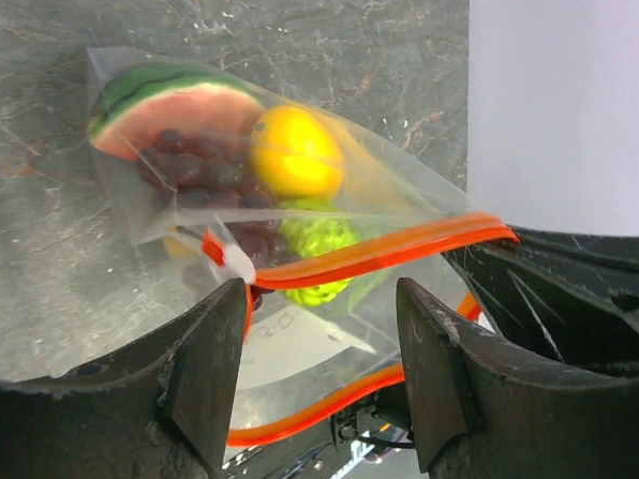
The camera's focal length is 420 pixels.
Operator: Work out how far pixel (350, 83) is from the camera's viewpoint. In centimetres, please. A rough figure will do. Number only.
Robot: 47
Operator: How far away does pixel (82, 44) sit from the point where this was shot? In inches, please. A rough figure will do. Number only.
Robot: 11
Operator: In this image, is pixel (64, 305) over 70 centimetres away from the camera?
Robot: No
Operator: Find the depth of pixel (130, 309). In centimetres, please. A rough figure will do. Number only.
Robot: 33
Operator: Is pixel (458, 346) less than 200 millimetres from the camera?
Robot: Yes
